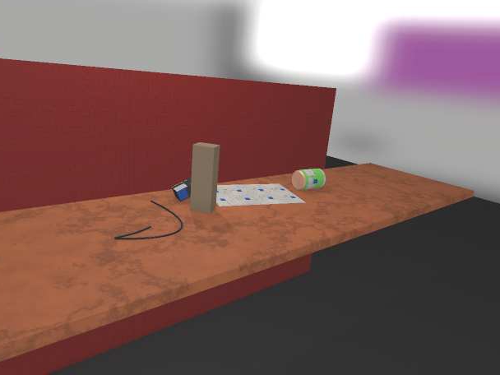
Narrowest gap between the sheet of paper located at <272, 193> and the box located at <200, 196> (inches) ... 1.0
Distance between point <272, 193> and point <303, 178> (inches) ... 5.1
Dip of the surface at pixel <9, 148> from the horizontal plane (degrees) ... 90
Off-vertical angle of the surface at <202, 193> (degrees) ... 0
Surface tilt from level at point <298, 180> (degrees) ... 90
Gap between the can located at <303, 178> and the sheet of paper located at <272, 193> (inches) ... 1.2
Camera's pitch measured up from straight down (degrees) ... 73
